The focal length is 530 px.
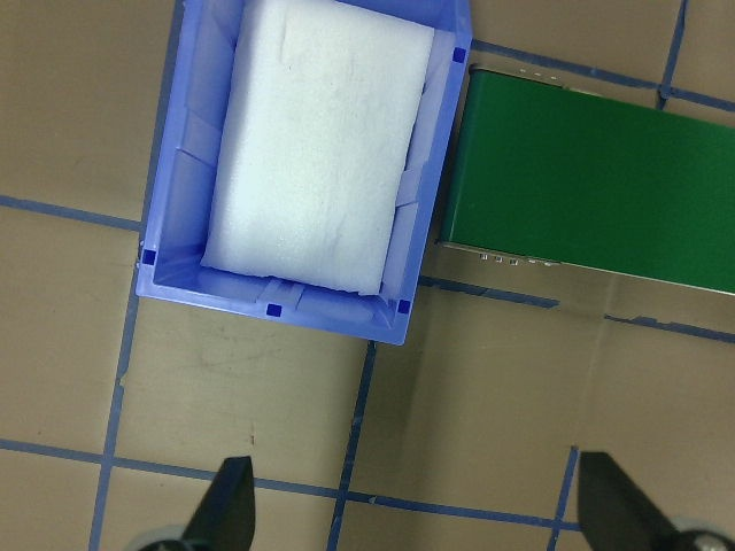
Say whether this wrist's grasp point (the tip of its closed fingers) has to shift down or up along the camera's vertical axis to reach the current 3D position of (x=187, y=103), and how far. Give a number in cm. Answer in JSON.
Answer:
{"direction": "up", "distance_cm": 18.2}

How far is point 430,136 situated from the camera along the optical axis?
0.412m

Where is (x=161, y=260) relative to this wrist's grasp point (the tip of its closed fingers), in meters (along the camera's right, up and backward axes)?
(-0.168, 0.070, -0.235)

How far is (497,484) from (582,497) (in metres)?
0.469

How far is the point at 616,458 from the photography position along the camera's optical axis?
0.584 m

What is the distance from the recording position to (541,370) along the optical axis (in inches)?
22.24

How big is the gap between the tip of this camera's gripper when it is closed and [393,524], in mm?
458

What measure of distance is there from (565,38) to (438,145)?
0.242 metres

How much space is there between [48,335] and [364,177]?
34.3cm

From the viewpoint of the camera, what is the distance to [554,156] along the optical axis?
46.9 cm

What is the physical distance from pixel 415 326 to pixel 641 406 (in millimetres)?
268

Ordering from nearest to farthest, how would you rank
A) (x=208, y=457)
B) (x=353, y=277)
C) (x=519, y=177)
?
(x=519, y=177) → (x=353, y=277) → (x=208, y=457)

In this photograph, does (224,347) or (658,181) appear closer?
(658,181)

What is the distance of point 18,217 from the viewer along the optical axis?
1.650ft

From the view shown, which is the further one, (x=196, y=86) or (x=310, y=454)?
(x=310, y=454)

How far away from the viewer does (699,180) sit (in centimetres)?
48.7

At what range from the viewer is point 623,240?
19.03 inches

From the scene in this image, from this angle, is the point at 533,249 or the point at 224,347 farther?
the point at 224,347

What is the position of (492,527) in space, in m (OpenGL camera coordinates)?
(0.132, -0.272, -0.579)

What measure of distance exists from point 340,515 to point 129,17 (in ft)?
1.752

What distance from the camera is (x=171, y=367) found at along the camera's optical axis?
531mm

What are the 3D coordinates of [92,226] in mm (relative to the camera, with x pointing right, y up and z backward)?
(-266, 49, -510)

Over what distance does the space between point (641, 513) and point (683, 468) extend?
585 millimetres

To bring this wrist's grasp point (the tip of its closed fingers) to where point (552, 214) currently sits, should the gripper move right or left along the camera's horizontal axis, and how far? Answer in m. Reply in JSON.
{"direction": "right", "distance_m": 0.150}

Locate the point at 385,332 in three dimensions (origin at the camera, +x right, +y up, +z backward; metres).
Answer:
(0.011, -0.041, -0.399)

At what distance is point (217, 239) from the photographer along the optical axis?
1.602ft

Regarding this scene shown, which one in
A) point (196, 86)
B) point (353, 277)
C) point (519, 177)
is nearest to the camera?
point (196, 86)
